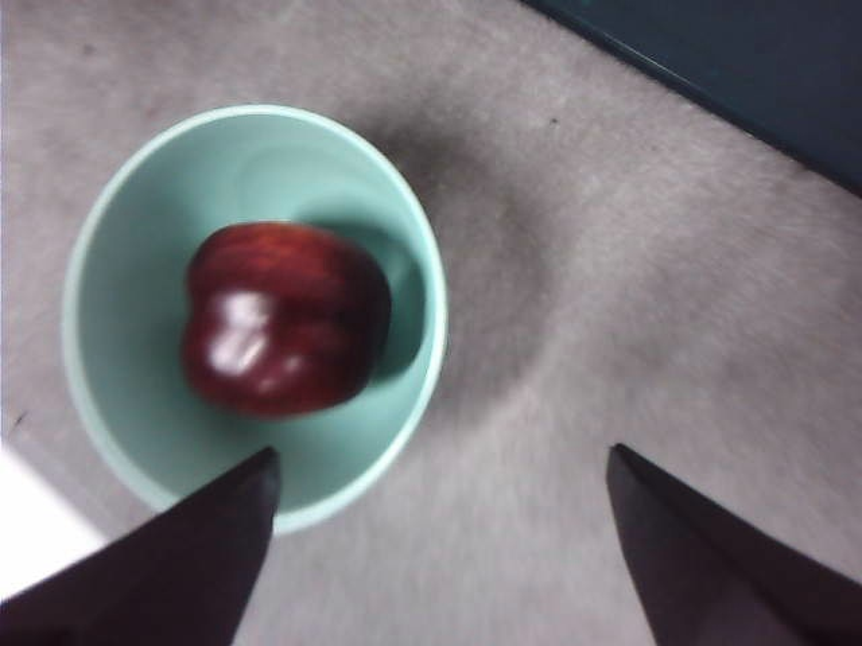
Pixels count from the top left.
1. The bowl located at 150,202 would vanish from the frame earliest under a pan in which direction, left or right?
right
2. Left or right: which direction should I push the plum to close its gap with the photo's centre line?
right
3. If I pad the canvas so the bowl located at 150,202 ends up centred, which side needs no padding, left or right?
right
